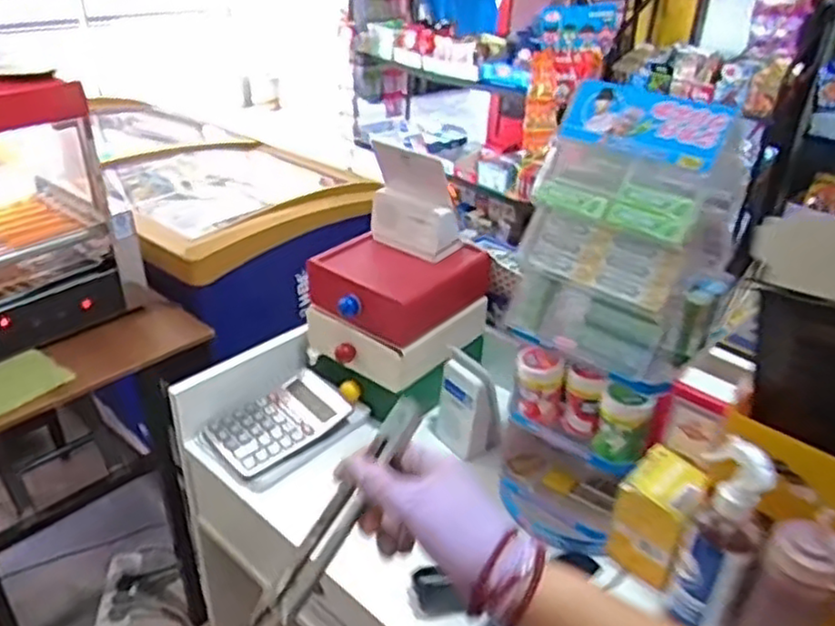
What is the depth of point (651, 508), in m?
0.698
